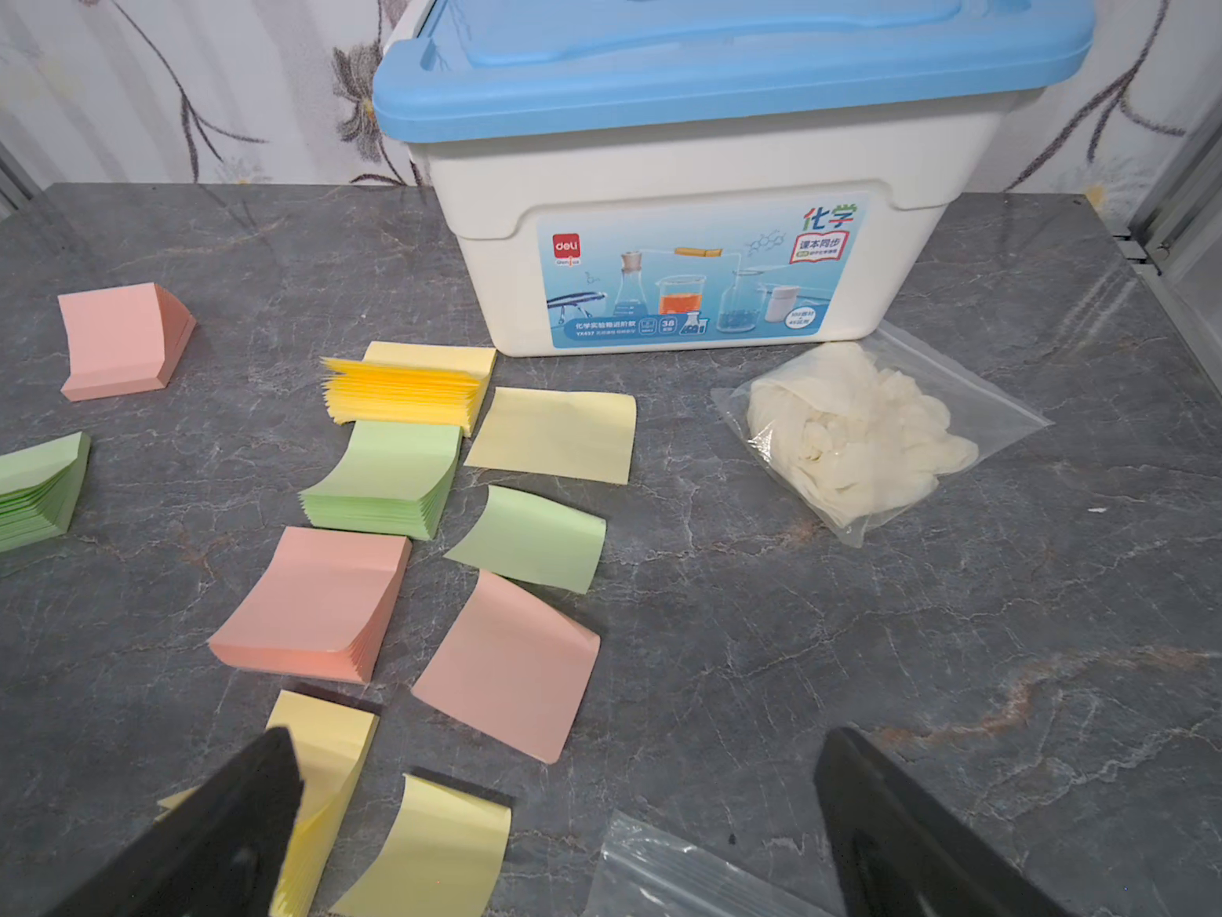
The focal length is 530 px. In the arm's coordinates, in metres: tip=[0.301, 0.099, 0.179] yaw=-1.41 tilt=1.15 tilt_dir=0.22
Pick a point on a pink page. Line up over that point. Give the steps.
Pink page: pixel (507, 671)
Going straight down, the gripper lands at: (606, 855)
Error right in the picture ~ -0.046 m
Error up in the picture ~ 0.071 m
Picture right, in the arm's axes = (cos(yaw), sin(yaw)) = (cos(-1.41), sin(-1.41)) = (0.160, -0.987)
Picture up, in the arm's axes = (-sin(yaw), cos(yaw)) = (0.987, 0.160)
Move = error right * picture right + error up * picture up = -0.046 * (0.160, -0.987) + 0.071 * (0.987, 0.160) = (0.063, 0.057) m
Target = tip + move = (0.301, 0.099) + (0.063, 0.057) = (0.364, 0.156) m
Length of the move = sqrt(0.063**2 + 0.057**2) = 0.085 m
Lined up before the move (within 0.02 m)? 0.085 >= 0.02, so no
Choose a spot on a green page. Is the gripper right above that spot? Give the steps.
Green page: pixel (534, 540)
Going straight down, the gripper lands at: (606, 855)
Error right in the picture ~ -0.035 m
Error up in the picture ~ 0.141 m
Picture right, in the arm's axes = (cos(yaw), sin(yaw)) = (cos(-1.41), sin(-1.41)) = (0.160, -0.987)
Picture up, in the arm's axes = (-sin(yaw), cos(yaw)) = (0.987, 0.160)
Move = error right * picture right + error up * picture up = -0.035 * (0.160, -0.987) + 0.141 * (0.987, 0.160) = (0.134, 0.057) m
Target = tip + move = (0.301, 0.099) + (0.134, 0.057) = (0.435, 0.156) m
Length of the move = sqrt(0.134**2 + 0.057**2) = 0.146 m
Lined up (within 0.02 m)? 0.146 >= 0.02, so no
